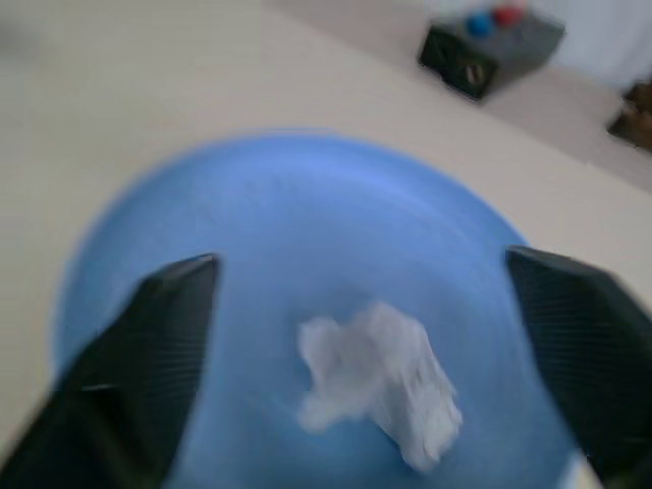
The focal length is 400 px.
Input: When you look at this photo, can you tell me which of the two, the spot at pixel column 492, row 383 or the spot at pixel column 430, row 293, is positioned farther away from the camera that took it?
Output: spot at pixel column 430, row 293
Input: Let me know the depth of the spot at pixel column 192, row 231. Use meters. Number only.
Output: 0.182
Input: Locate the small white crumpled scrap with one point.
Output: column 377, row 382
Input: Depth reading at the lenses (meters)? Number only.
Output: Not visible
